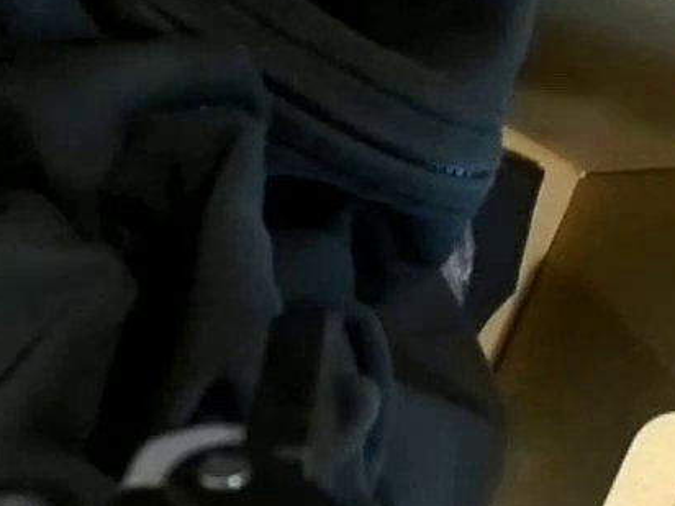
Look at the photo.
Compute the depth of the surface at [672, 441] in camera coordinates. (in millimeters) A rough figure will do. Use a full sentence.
The camera sees the surface at [672, 441] at a depth of 402 mm.
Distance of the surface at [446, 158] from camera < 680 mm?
Yes.
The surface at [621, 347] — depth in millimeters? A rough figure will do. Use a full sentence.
Relative to the camera, the surface at [621, 347] sits at a depth of 481 mm.
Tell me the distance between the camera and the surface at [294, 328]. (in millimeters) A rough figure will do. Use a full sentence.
Relative to the camera, the surface at [294, 328] sits at a depth of 152 mm.
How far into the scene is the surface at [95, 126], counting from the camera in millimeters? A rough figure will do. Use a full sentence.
From where the picture was taken, the surface at [95, 126] is about 258 mm away.
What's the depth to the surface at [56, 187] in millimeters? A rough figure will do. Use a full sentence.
Along the camera's viewing axis, the surface at [56, 187] is 257 mm out.
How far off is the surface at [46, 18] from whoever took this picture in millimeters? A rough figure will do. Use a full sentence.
Looking through the camera, the surface at [46, 18] is about 272 mm away.
